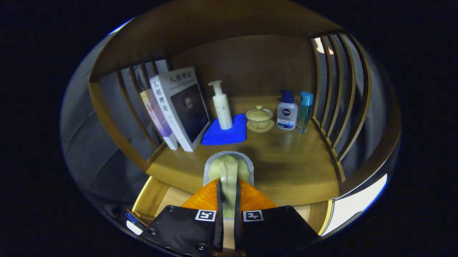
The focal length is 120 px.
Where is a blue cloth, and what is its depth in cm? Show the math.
Location: (217, 136)
Edges: (205, 132), (246, 127)
Span in the image = √((246 − 205)² + (132 − 127)²) = 41 px
Physical span ≈ 12.7 cm
Distance = focal length × physical span / span in the image = 120 × 12.7 / 41 = 37.2 cm
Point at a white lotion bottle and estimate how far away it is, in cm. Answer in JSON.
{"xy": [220, 98], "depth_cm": 32.3}
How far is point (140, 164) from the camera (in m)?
0.267
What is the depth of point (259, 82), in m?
0.347
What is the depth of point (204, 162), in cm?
29.7
